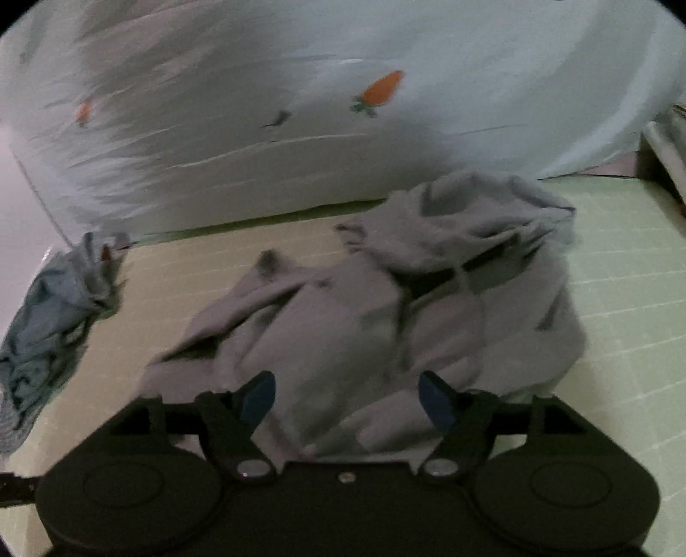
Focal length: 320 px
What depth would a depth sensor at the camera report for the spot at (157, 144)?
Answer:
35.6 centimetres
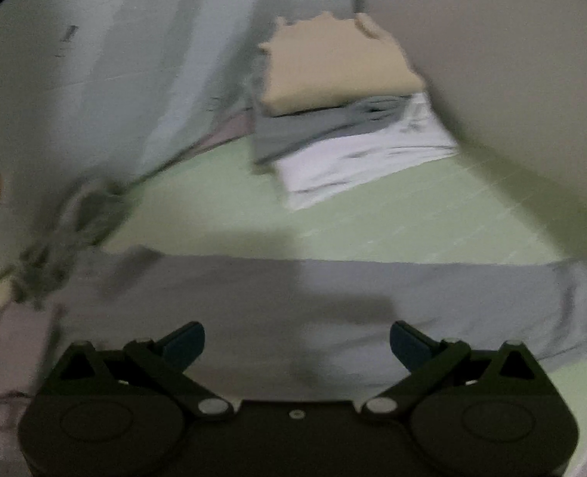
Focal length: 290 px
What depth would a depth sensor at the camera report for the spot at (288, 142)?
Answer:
33.7 centimetres
